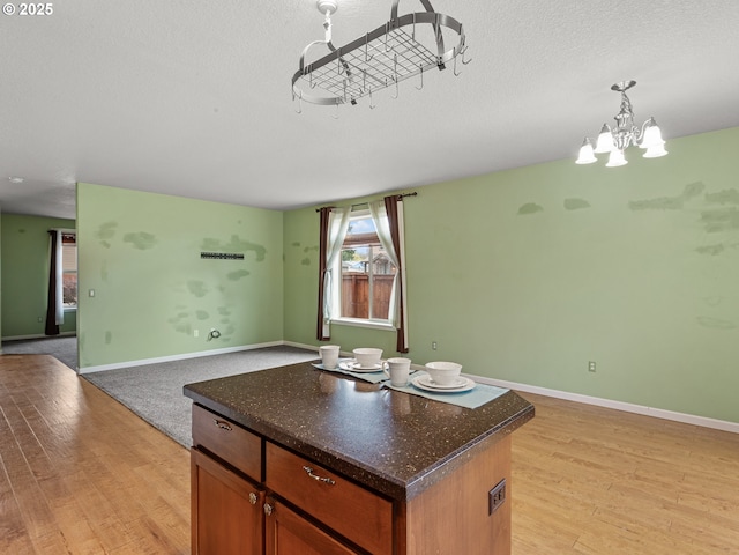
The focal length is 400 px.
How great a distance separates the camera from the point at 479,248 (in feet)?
16.1

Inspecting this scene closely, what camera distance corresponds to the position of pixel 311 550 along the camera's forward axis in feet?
3.67

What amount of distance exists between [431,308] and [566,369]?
1.79m

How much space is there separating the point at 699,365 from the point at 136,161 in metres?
5.86

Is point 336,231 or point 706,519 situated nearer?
point 706,519

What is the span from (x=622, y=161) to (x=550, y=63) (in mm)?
928

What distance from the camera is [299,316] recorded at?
7344 mm

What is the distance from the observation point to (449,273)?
5.20m

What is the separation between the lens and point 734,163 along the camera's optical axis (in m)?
3.38

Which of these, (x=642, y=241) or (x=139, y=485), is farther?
(x=642, y=241)

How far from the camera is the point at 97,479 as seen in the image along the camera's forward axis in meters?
2.63

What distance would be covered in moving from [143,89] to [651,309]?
4.58m

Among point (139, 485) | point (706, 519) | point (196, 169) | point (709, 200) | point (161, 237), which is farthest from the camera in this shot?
point (161, 237)

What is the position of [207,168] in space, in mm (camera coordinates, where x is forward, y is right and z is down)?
(4633, -1884, -1267)

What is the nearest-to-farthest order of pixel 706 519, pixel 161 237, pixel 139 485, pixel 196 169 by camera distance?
pixel 706 519 < pixel 139 485 < pixel 196 169 < pixel 161 237

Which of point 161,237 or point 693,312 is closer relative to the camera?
point 693,312

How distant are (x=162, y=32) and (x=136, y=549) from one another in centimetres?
261

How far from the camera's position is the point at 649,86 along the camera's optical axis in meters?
2.67

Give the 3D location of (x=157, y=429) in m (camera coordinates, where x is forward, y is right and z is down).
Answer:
(3.44, -1.82, 1.31)

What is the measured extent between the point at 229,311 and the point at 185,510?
483 centimetres

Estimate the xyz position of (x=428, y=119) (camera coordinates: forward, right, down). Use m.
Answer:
(3.23, 0.48, -1.28)

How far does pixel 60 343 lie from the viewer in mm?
7895

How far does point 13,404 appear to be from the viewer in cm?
416
